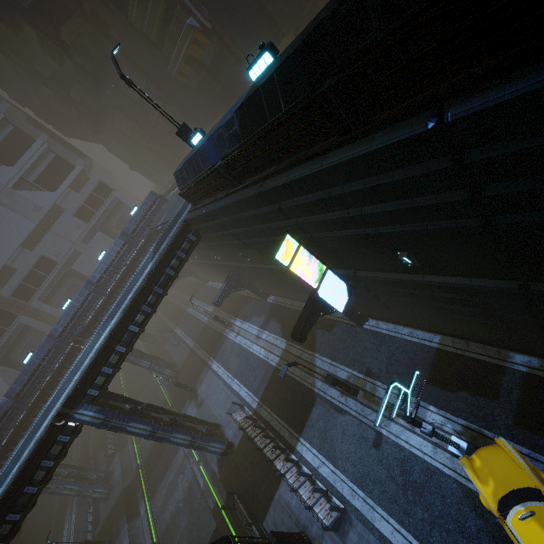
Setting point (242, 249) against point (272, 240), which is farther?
point (242, 249)

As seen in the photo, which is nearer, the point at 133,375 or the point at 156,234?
the point at 156,234

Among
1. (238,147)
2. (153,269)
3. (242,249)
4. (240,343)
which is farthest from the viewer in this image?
(240,343)

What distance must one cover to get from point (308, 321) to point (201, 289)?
3165 cm

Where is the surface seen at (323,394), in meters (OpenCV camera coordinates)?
(3.28, 7.85, 17.38)

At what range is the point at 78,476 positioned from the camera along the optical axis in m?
30.3

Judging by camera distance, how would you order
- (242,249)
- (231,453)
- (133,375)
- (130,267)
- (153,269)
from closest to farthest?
(153,269)
(242,249)
(231,453)
(130,267)
(133,375)

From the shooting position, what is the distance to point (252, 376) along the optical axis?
23328 mm

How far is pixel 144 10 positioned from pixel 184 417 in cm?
3324

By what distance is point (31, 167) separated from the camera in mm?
44031

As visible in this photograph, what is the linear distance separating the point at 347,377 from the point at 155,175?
180 feet

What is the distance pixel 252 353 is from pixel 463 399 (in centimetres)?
1659

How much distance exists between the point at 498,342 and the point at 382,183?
10542mm

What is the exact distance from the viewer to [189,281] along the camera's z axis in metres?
50.0

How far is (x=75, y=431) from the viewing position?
15641 mm

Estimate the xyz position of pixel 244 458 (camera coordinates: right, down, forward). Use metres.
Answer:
(-1.96, 13.22, 19.27)

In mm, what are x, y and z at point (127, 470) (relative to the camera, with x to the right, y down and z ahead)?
(-16619, 22894, 31375)

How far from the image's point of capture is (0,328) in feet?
140

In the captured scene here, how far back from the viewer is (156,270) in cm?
1683

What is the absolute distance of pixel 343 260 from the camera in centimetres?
1208

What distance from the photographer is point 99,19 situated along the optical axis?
26.7 meters

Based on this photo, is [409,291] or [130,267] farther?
[130,267]

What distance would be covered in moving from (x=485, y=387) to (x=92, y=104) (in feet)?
165
